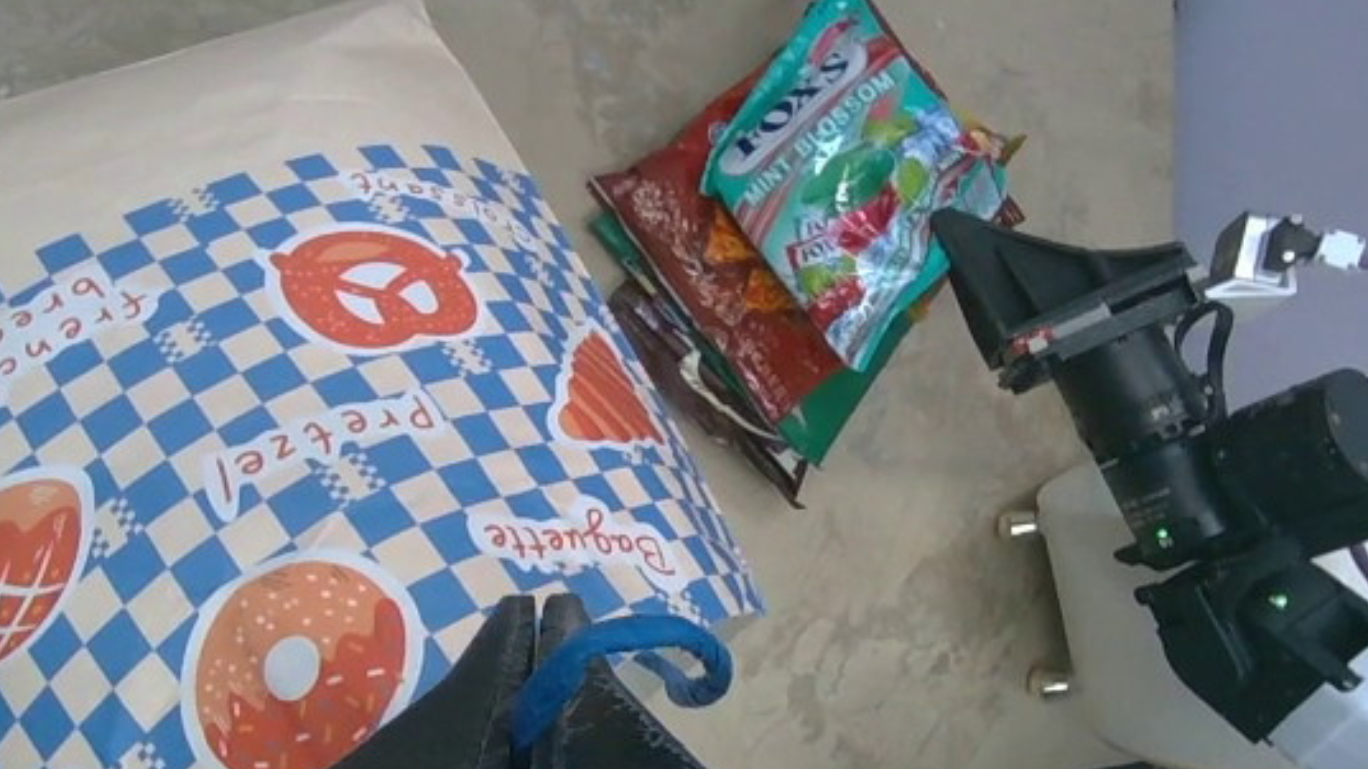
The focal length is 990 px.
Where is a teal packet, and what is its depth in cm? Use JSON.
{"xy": [847, 148], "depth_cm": 54.6}
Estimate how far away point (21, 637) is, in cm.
21.7
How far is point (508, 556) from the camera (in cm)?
22.0
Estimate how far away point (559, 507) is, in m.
0.237
